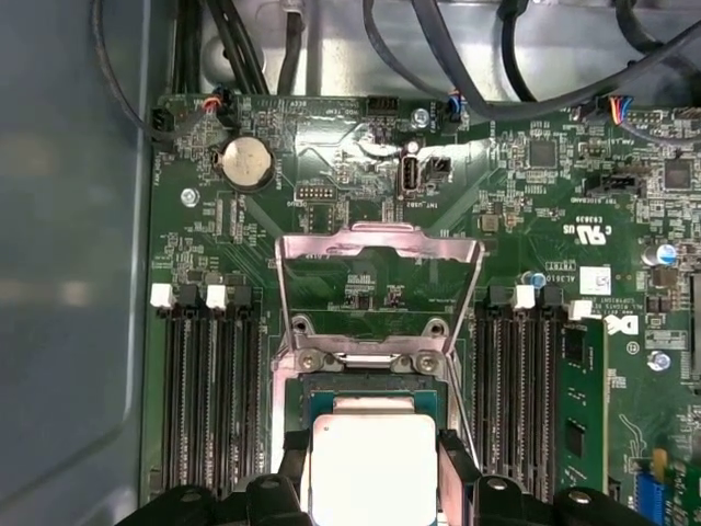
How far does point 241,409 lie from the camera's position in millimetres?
173

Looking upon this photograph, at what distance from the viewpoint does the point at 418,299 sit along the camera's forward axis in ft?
0.58

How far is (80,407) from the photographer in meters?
0.14

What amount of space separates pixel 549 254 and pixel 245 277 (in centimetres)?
12.5

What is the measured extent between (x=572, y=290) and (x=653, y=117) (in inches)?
3.24

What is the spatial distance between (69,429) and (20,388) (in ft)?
0.09

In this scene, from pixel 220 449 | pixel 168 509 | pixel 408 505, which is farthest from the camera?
pixel 220 449

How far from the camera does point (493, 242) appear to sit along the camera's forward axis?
180 mm

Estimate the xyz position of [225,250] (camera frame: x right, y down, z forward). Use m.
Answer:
(-0.050, -0.007, 0.177)

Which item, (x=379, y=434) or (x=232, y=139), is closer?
(x=379, y=434)

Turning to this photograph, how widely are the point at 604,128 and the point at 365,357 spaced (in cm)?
13.9

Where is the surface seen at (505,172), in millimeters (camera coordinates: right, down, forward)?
(66, -40, 181)

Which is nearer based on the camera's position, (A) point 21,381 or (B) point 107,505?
(A) point 21,381

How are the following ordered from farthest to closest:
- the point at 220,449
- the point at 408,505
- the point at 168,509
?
the point at 220,449
the point at 408,505
the point at 168,509

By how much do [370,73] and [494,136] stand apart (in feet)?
0.20

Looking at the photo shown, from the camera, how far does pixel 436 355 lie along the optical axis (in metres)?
0.17

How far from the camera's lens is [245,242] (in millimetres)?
178

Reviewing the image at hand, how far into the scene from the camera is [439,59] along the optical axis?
138mm

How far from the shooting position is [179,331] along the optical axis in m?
0.17

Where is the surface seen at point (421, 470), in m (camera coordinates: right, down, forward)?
(0.025, 0.068, 0.145)

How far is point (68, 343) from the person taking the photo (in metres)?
0.13

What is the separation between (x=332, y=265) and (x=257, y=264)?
0.100ft

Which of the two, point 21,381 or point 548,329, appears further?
point 548,329
